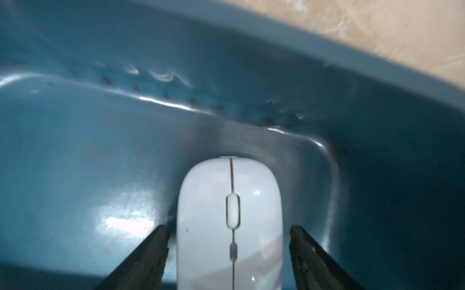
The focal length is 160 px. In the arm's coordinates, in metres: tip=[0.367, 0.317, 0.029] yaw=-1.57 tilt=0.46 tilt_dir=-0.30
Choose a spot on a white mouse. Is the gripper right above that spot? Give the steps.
White mouse: at (228, 213)
Going straight down, the gripper lands at: (231, 236)
Error right in the picture ≈ -0.004 m
Error up in the picture ≈ 0.021 m
Picture right, in the arm's axes = (cos(yaw), sin(yaw)) = (cos(-1.57), sin(-1.57)) = (0.001, -1.000)
Picture up, in the arm's axes = (-sin(yaw), cos(yaw)) = (1.000, 0.001)
Move = error right * picture right + error up * picture up = -0.004 * (0.001, -1.000) + 0.021 * (1.000, 0.001) = (0.021, 0.004) m
New position = tip + move = (0.367, 0.317) + (0.021, 0.004) = (0.388, 0.321) m
Length of the move = sqrt(0.021^2 + 0.004^2) = 0.021 m
Lined up (within 0.02 m)? 0.021 >= 0.02, so no
